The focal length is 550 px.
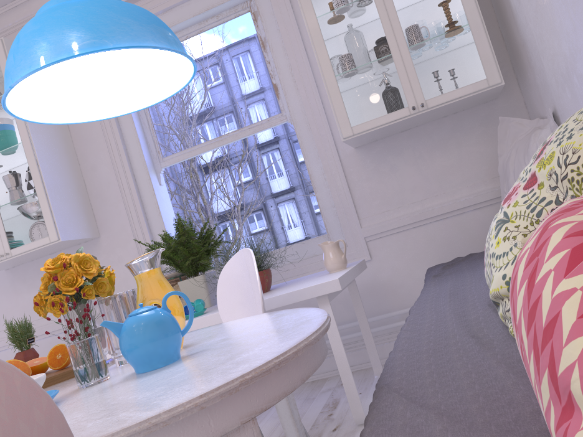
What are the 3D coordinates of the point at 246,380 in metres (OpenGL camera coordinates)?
(-0.07, -0.26, -0.87)

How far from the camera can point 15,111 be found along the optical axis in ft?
5.40

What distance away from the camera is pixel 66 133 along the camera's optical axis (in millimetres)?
3701

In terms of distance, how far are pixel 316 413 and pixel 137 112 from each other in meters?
2.28

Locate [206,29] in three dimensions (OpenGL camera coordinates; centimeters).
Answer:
(-55, 123, -359)

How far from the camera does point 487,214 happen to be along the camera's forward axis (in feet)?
9.94

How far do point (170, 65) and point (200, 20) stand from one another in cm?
191

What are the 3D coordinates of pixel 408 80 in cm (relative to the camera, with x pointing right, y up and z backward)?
(58, 68, -273)

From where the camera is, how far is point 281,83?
3357 mm

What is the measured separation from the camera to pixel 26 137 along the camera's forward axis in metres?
3.36

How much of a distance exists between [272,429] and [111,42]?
1905mm

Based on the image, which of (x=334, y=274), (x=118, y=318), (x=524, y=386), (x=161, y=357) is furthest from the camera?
(x=334, y=274)

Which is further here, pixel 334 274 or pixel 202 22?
pixel 202 22

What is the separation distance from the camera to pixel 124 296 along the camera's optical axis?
4.75ft

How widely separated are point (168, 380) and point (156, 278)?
1.48 feet

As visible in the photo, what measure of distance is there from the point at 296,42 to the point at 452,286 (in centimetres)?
190

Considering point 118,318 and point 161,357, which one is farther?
point 118,318

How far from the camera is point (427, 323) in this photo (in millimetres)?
1539

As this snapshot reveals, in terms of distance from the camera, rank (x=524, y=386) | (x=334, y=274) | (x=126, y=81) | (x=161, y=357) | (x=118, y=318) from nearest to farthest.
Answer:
(x=524, y=386)
(x=161, y=357)
(x=118, y=318)
(x=126, y=81)
(x=334, y=274)

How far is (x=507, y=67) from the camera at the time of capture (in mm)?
2974

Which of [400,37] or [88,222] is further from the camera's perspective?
[88,222]

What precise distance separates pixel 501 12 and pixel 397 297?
5.31 feet

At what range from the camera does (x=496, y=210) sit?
3017mm
